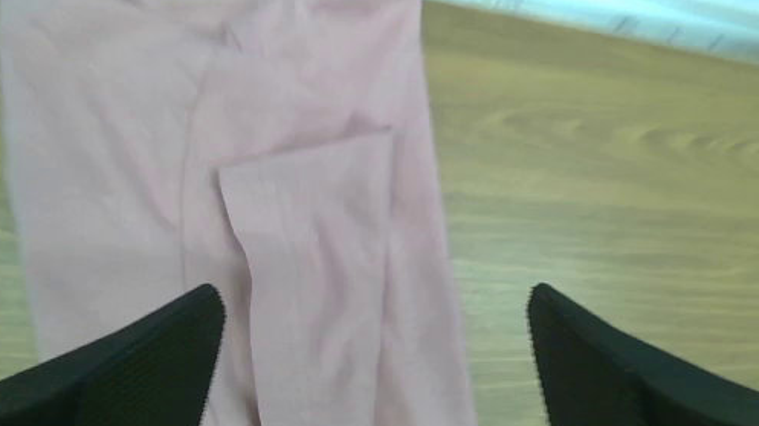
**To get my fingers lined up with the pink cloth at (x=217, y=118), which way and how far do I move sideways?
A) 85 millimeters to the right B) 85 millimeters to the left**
B) 85 millimeters to the left

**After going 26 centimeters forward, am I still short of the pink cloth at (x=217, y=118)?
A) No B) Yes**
A) No

